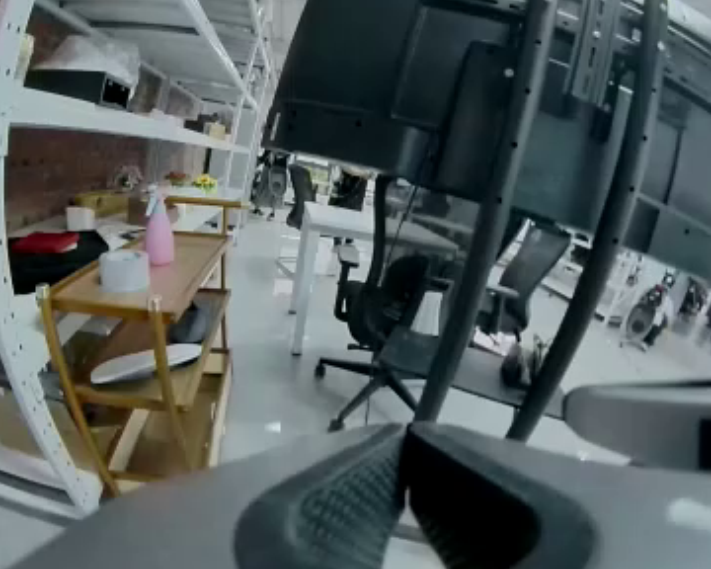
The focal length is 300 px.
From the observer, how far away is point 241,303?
6.497 feet

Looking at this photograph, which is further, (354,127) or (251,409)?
(251,409)

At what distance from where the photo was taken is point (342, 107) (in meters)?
0.56

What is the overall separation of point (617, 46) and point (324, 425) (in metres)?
1.43

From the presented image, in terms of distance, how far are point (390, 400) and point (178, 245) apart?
3.588 ft

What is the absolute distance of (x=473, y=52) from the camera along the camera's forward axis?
0.44 m

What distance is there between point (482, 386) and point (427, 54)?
721 mm

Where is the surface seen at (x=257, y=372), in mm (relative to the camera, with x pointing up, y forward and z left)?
(-416, 1380, 469)

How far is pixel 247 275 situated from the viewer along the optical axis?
2.42 m

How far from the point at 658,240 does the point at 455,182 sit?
17.04 inches

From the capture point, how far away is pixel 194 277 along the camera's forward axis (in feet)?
2.35

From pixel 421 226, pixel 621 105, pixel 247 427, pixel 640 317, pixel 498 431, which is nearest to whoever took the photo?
pixel 621 105

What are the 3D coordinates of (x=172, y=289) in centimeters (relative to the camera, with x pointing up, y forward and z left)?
(-1.3, 63.6, 41.5)

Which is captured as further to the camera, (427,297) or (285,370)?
(285,370)

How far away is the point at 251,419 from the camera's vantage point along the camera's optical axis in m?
1.11

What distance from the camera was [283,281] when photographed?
245.2cm

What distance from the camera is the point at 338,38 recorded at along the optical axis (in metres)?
0.54

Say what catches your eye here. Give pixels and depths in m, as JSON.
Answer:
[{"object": "stand poles", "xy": [480, 247], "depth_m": 0.446}]
